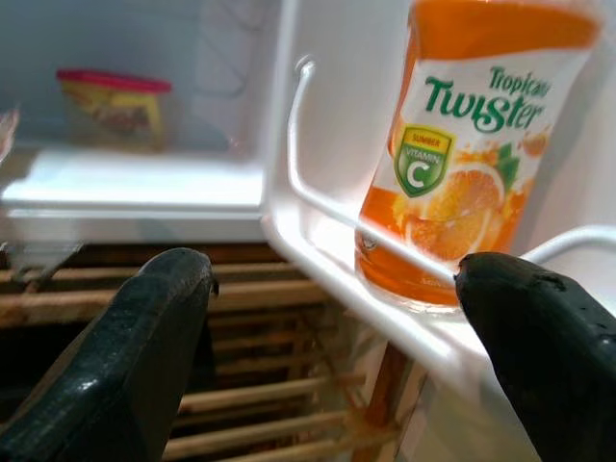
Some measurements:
The distance from the camera to the bottle at (471, 173) is 12.9 centimetres.
The spot at (397, 416) has a depth from the camera of 39.5 centimetres.
From the lens, the spot at (184, 255) is about 8.6 centimetres away.
Taking the spot at (101, 320) as the reference, the spot at (105, 110) is farther away by 31.8 centimetres.
The distance between the lens and the spot at (436, 241) is 13.6 centimetres.
Looking through the camera, the spot at (389, 192) is about 13.7 centimetres away.
The depth of the spot at (581, 331) is 6.2 centimetres.
Straight-line distance, the bottle at (471, 173) to the spot at (389, 192): 2.7 centimetres.
